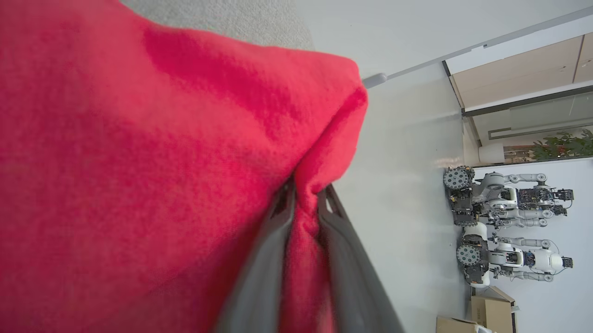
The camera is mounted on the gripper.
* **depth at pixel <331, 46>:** 0.65 m
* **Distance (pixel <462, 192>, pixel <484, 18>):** 2.44 m
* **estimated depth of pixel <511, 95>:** 2.93 m
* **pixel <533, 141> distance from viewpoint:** 3.37 m
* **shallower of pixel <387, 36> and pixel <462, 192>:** Pixel <387, 36>
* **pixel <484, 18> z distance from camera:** 0.50 m
